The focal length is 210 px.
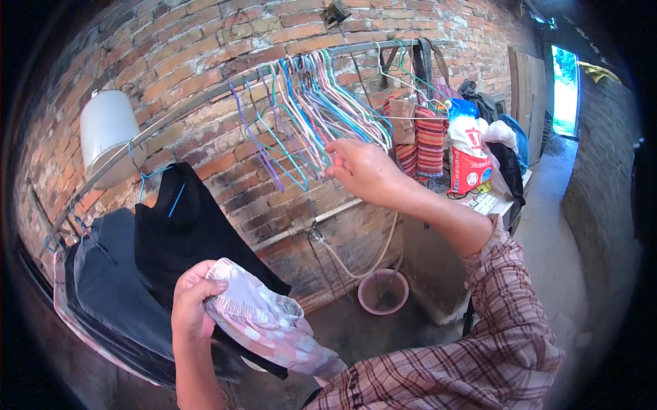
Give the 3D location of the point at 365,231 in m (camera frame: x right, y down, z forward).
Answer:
(0.234, 0.234, 1.241)

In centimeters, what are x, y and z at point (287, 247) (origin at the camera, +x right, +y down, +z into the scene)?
(-20.5, 28.5, 105.3)

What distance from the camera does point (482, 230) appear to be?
0.837 feet

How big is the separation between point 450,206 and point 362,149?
0.506 feet

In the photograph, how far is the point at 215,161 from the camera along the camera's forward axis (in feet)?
2.362

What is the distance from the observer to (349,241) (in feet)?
4.014

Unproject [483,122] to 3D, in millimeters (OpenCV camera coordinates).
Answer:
(793, -356, 809)

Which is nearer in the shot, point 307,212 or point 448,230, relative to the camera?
point 448,230

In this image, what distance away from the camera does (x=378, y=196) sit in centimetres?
27.2

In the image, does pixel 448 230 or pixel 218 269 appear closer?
pixel 218 269

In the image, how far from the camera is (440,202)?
0.270 m

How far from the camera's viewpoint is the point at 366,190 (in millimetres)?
278

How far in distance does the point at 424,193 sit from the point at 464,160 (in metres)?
0.672

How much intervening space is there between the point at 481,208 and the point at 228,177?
1042mm

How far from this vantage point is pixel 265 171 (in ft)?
2.736

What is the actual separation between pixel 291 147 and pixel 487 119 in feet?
4.157

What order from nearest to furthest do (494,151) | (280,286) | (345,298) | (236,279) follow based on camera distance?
(236,279)
(494,151)
(280,286)
(345,298)

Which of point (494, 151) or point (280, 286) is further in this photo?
point (280, 286)

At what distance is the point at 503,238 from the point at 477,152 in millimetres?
613

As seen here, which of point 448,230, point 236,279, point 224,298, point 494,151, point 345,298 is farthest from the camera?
point 345,298

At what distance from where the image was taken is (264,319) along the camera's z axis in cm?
27.1

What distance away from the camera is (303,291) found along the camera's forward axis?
125.2 cm

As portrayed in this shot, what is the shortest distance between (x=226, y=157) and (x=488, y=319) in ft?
2.870
